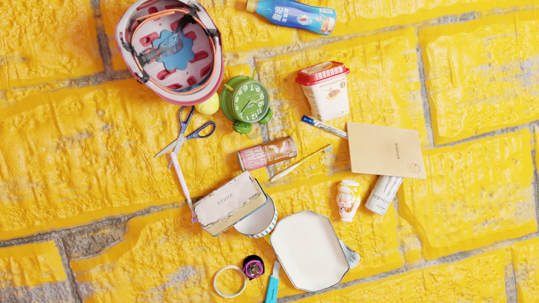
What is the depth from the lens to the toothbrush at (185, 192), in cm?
95.8
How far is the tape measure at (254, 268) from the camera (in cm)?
100.8
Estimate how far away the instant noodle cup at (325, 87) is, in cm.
95.5
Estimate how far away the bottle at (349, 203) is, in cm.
102.0
